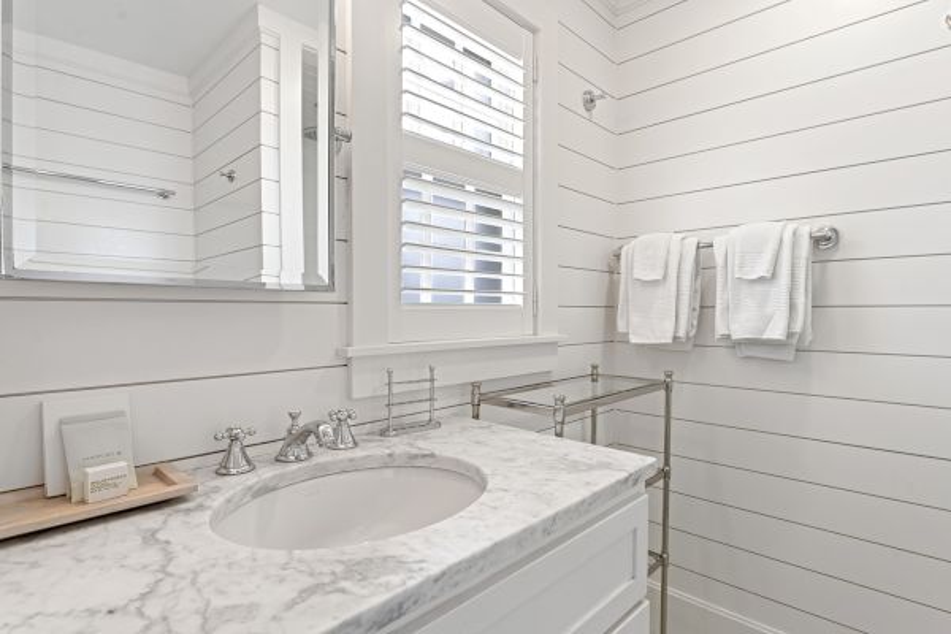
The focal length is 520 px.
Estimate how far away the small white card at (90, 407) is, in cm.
72.7
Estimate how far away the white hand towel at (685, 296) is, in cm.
160.1
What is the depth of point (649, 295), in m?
1.644
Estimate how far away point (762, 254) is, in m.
1.443
